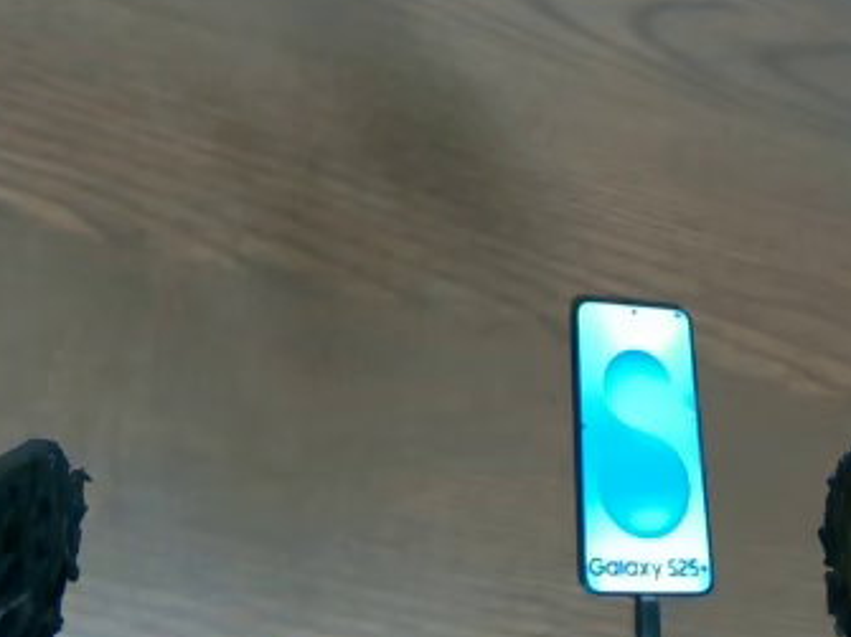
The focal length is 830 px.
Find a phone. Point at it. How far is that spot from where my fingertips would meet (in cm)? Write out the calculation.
Where the fingertips would meet: pixel (452, 490), depth ≈ 9.5 cm
Phone: pixel (643, 488), depth ≈ 45.2 cm
Ahead = object depth − fingertip depth = 45.2 − 9.5 = 35.7 cm
Right of the fingertips ≈ 10.1 cm
Down from the fingertips ≈ 12.5 cm
Straight-line distance = √(ahead² + right² + down²) = √(35.7² + 10.1² + 12.5²) = 39.2 cm
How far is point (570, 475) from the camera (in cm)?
45.1
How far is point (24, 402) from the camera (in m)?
0.39
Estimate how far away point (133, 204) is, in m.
0.44
